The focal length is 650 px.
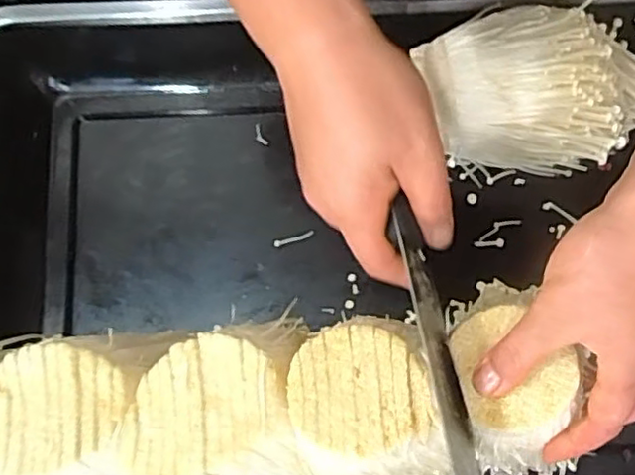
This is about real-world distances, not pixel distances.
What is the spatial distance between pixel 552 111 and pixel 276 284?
236 millimetres

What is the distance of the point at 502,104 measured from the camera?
17.03 inches

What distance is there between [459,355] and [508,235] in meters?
0.17

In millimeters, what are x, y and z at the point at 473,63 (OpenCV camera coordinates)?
(106, -115, 442)

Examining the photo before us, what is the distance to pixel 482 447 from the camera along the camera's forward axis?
345 millimetres

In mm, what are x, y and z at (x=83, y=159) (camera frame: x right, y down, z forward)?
(-179, -57, 570)

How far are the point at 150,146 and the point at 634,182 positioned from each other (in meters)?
0.39

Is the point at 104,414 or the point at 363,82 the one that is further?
the point at 104,414

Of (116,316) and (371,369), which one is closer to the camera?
(371,369)

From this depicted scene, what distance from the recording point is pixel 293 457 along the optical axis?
36.5 centimetres

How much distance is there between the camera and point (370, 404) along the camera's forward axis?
340 millimetres

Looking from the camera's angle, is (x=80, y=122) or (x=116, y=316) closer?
(x=116, y=316)

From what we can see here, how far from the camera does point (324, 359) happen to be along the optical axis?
35.4cm

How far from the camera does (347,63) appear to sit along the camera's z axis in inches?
12.88

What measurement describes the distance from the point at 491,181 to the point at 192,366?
0.887ft

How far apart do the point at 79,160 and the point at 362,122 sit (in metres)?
0.32

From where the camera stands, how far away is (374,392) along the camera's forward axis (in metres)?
0.34

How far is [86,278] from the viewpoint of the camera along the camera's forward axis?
53.4cm

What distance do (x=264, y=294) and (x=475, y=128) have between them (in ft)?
0.65

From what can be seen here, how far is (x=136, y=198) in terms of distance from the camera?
550mm

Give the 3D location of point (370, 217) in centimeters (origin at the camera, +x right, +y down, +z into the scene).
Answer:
(2.8, -1.0, 33.6)

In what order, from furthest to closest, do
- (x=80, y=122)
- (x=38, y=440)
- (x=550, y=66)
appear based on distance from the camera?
1. (x=80, y=122)
2. (x=550, y=66)
3. (x=38, y=440)

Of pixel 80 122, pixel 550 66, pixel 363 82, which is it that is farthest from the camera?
pixel 80 122
